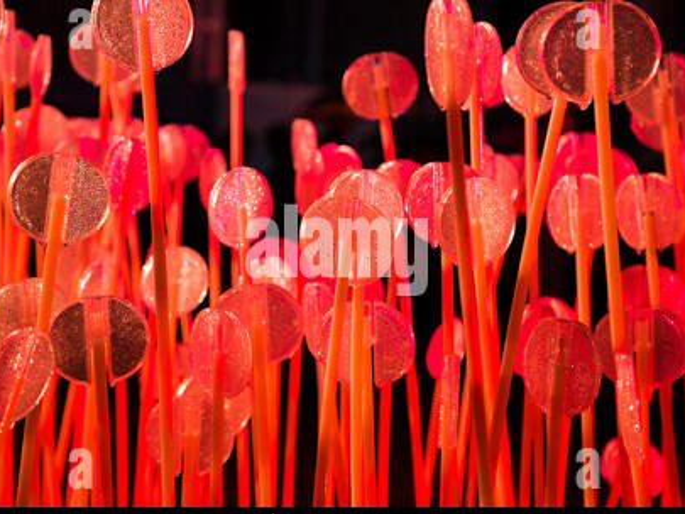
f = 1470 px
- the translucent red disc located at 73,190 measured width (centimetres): 7.9
